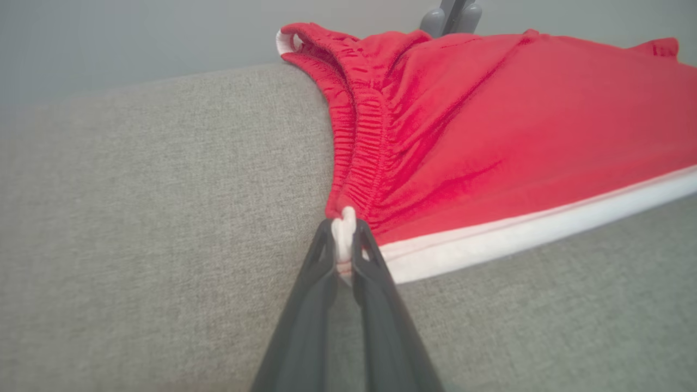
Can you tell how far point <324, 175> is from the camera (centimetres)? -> 14.7 centimetres
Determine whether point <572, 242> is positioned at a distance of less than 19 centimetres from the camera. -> yes
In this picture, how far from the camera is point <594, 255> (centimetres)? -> 13.0 centimetres
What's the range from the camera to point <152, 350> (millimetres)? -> 101 millimetres
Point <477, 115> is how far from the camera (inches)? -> 5.9 inches
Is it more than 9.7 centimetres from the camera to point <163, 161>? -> yes
